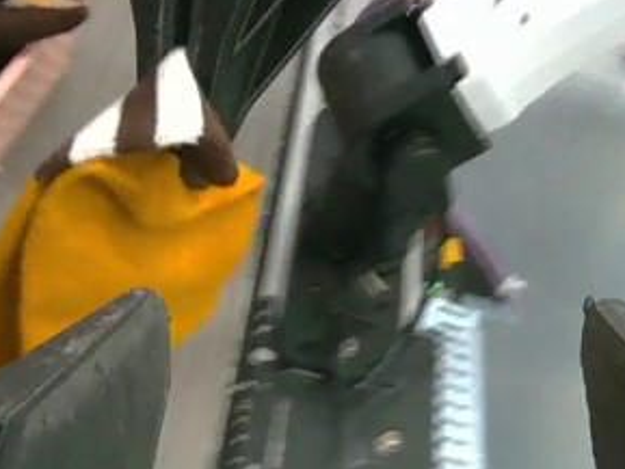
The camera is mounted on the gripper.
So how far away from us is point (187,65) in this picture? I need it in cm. 23.9
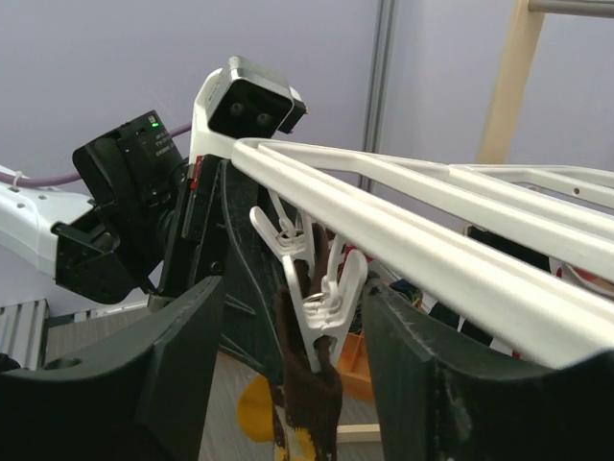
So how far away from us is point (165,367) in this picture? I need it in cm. 8.2
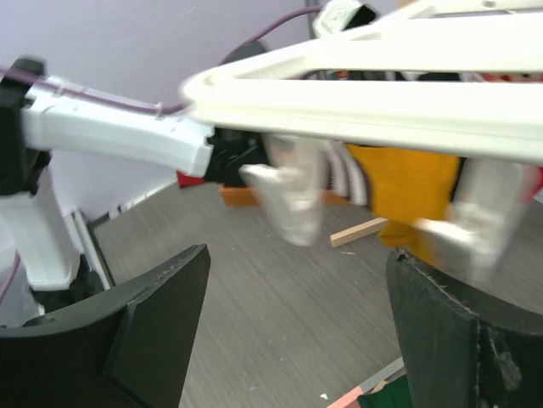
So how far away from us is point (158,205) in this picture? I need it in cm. 85.4
